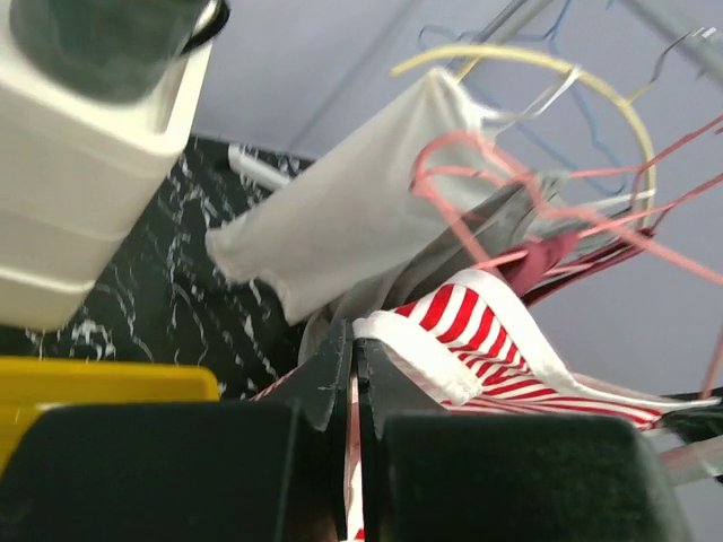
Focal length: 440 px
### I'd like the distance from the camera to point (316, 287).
61.3 cm

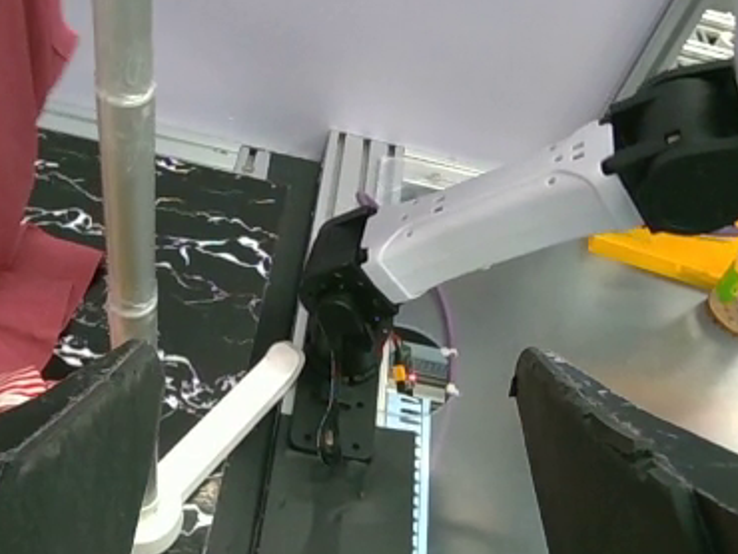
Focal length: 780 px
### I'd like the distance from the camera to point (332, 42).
82.4 cm

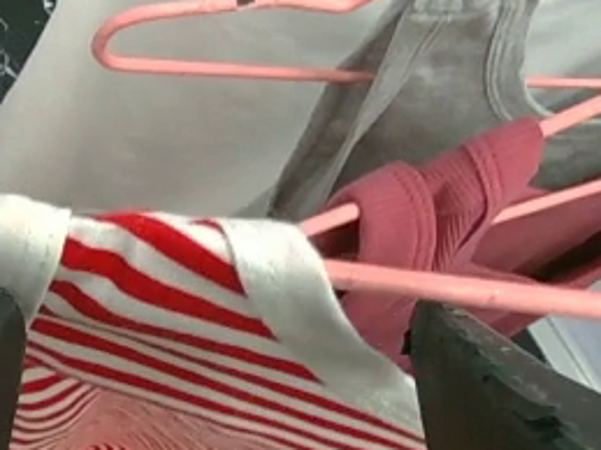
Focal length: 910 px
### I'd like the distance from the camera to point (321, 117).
34.2 cm

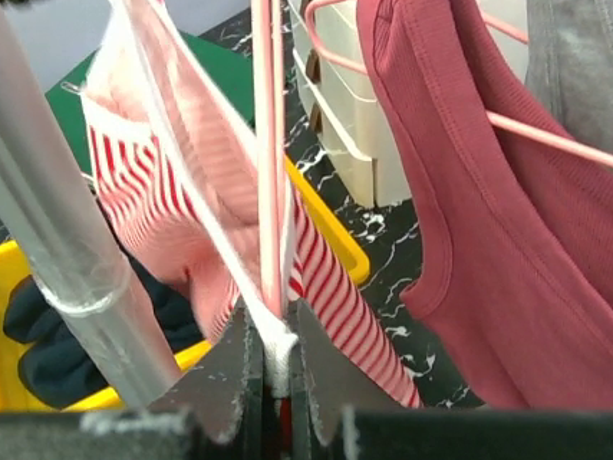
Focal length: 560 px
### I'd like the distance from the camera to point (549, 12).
25.0 cm

